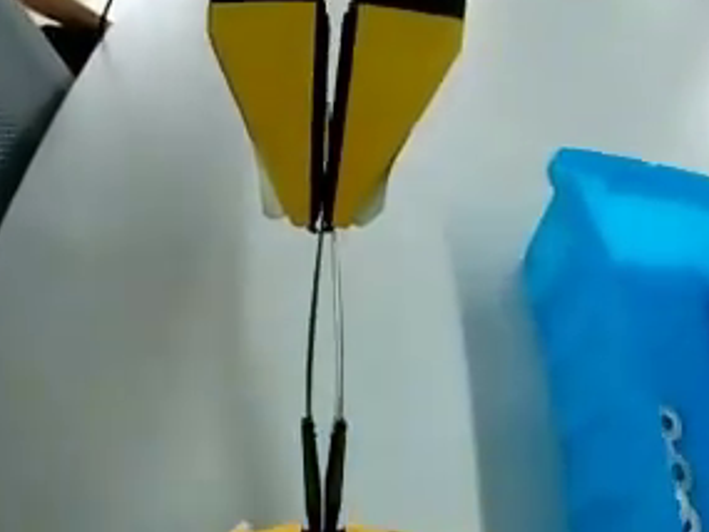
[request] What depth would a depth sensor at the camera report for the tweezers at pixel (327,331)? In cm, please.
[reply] 18 centimeters
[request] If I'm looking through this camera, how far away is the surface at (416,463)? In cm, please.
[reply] 15 centimeters
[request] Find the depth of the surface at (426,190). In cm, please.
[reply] 23 centimeters
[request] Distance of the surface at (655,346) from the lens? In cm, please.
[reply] 18 centimeters
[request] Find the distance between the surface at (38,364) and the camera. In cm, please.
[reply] 15 centimeters
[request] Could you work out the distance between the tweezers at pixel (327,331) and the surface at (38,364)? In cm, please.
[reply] 10 centimeters
